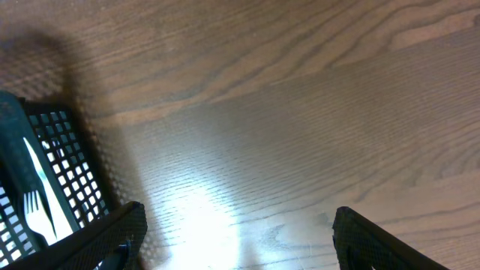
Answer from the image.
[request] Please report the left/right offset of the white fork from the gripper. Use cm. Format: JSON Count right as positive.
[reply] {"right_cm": -24.7}
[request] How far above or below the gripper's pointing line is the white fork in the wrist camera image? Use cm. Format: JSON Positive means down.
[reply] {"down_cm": 15.4}
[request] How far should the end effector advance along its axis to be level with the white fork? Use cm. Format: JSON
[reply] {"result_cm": 15.2}
